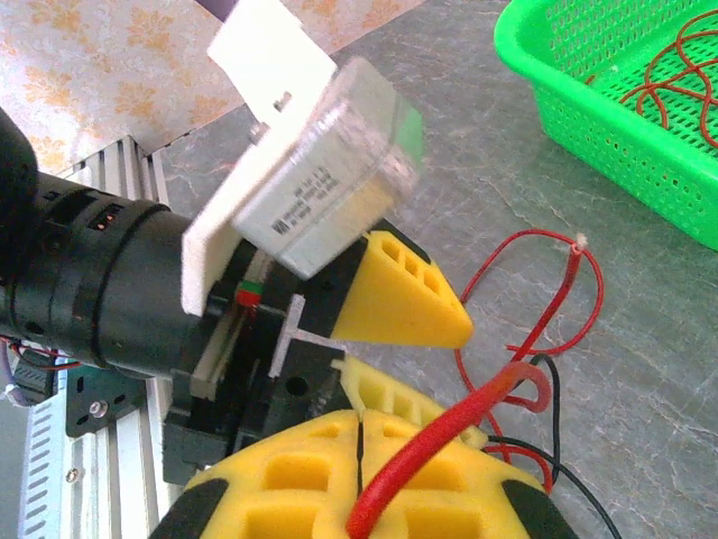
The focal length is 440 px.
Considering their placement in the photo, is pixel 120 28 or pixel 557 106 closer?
pixel 557 106

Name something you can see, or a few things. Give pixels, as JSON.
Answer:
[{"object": "red cable", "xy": [449, 432]}]

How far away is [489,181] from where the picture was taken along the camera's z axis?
368 mm

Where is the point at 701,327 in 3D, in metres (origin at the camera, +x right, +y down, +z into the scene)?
(0.203, 0.037, 0.260)

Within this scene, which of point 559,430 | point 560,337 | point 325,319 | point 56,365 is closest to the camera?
point 325,319

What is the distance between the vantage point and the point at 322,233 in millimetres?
98

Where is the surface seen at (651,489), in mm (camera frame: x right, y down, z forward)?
(151, 117, 227)

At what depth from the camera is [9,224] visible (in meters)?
0.118

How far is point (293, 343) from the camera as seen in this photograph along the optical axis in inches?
4.84

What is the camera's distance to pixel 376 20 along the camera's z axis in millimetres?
626

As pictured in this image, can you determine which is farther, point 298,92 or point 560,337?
point 560,337

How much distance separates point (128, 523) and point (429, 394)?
229 millimetres

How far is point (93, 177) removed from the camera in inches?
22.58

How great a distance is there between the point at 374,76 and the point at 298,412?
0.086 metres

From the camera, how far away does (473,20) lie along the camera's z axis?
0.500 m

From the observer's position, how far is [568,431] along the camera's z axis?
25.3 cm

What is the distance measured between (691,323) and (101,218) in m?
0.312

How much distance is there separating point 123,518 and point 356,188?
335 millimetres
